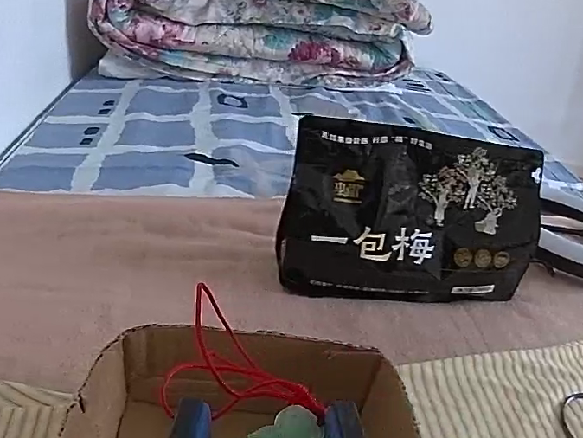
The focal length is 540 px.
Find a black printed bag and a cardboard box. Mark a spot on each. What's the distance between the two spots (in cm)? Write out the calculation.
Black printed bag: pixel (401, 212), depth: about 44.1 cm
Cardboard box: pixel (118, 423), depth: about 31.1 cm
Difference in the image plane: about 25.2 cm
Depth difference = 44.1 - 31.1 = 13.0 cm
Distance = sqrt(difference in the image plane^2 + depth difference^2) = sqrt(25.2^2 + 13.0^2) = 28.4 cm
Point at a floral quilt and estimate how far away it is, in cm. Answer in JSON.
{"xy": [258, 9], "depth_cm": 103.0}
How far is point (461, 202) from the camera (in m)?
0.444
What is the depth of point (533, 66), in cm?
158.1
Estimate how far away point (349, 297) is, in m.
0.466
